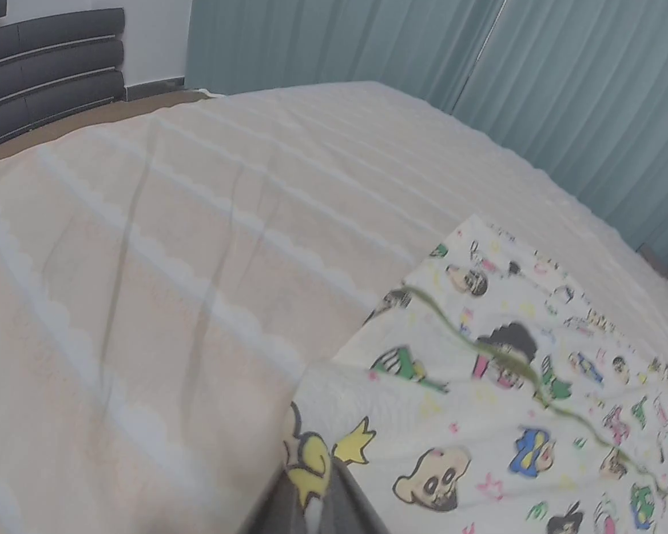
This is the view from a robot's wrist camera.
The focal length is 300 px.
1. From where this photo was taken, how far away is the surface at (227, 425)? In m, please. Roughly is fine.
0.12
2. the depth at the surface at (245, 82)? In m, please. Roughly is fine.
1.65
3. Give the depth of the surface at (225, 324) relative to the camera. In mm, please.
160
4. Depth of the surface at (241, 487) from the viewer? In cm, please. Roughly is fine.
10
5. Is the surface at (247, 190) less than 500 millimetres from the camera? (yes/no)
yes
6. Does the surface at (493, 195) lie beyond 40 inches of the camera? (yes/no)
no
